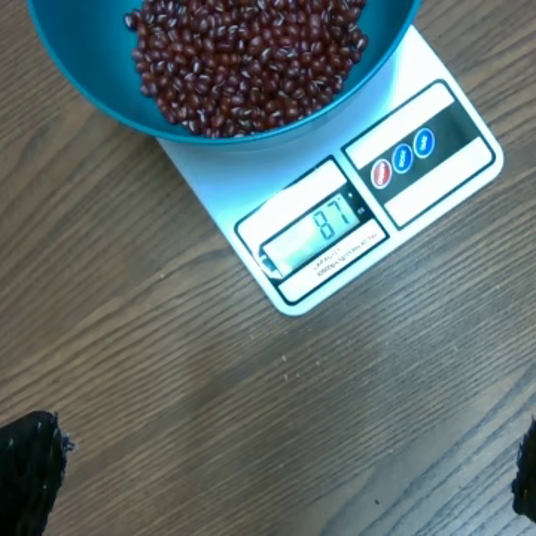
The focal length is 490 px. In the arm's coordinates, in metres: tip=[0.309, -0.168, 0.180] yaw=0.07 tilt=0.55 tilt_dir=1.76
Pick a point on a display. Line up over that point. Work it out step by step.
Display: at (332, 221)
Going straight down, the gripper lands at: (321, 355)
Gap right in the image: about 0.006 m
Gap up in the image: about 0.075 m
Image right, in the arm's axes = (cos(yaw), sin(yaw)) = (cos(0.07), sin(0.07)) = (0.998, 0.070)
Image up, in the arm's axes = (-sin(yaw), cos(yaw)) = (-0.070, 0.998)
Move = gap right * image right + gap up * image up = 0.006 * (0.998, 0.070) + 0.075 * (-0.070, 0.998) = (0.001, 0.075) m
New position = tip + move = (0.309, -0.168) + (0.001, 0.075) = (0.310, -0.093) m
Length of the move = sqrt(0.001^2 + 0.075^2) = 0.075 m
Lined up before the move (within 0.02 m)? 0.075 >= 0.02, so no
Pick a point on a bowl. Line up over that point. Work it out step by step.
Bowl: at (87, 37)
Going straight down, the gripper lands at: (321, 355)
Gap right in the image: about -0.109 m
Gap up in the image: about 0.152 m
Image right, in the arm's axes = (cos(yaw), sin(yaw)) = (cos(0.07), sin(0.07)) = (0.998, 0.070)
Image up, in the arm's axes = (-sin(yaw), cos(yaw)) = (-0.070, 0.998)
Move = gap right * image right + gap up * image up = -0.109 * (0.998, 0.070) + 0.152 * (-0.070, 0.998) = (-0.119, 0.144) m
New position = tip + move = (0.309, -0.168) + (-0.119, 0.144) = (0.190, -0.024) m
Length of the move = sqrt((-0.119)^2 + 0.144^2) = 0.187 m
Lined up before the move (within 0.02 m)? 0.187 >= 0.02, so no
